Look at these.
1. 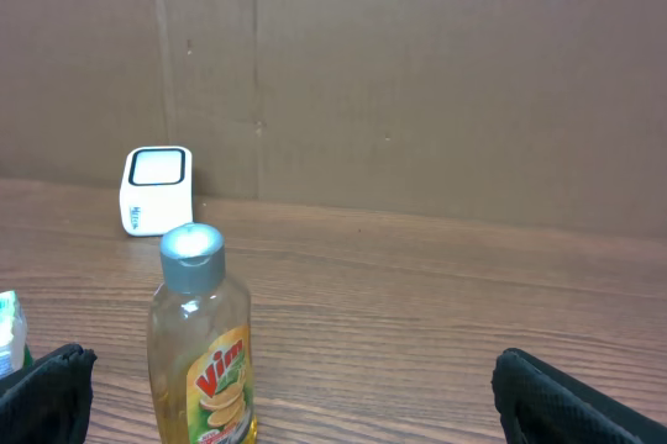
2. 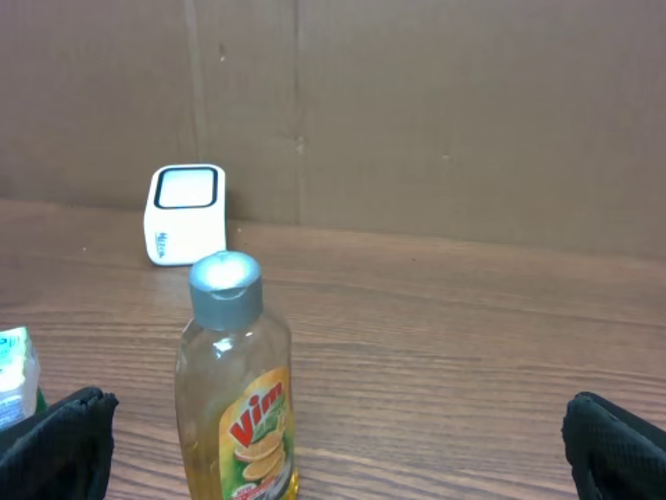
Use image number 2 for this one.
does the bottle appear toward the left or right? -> left
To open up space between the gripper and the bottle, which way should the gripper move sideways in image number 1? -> right
